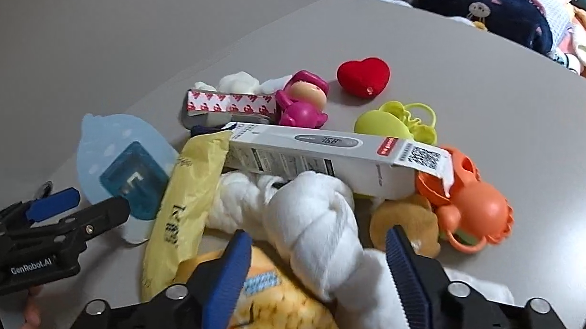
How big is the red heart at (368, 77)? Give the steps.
Actual span ≈ 4.7 cm
Endpoints: (339, 83), (390, 74)
Span in pixels = √((390 - 339)² + (83 - 74)²) = 52 px
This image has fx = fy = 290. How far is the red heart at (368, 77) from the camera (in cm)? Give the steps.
Depth = focal length × actual span / span in pixels = 290 × 4.7 / 52 = 26.2 cm
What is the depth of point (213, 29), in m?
0.371
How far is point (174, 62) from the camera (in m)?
0.358
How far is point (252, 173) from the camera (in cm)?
20.8
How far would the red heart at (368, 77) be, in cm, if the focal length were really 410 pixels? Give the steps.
Depth = focal length × actual span / span in pixels = 410 × 4.7 / 52 = 37.1 cm
